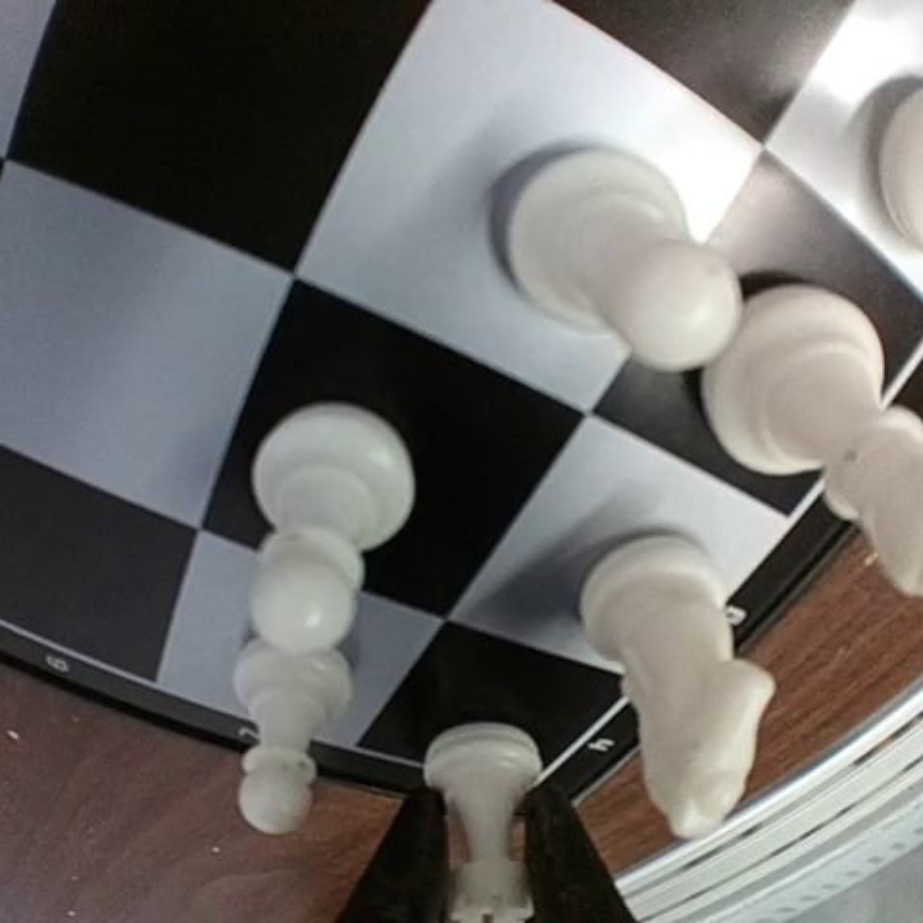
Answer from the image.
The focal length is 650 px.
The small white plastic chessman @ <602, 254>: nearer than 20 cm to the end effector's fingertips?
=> yep
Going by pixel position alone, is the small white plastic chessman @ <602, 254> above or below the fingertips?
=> above
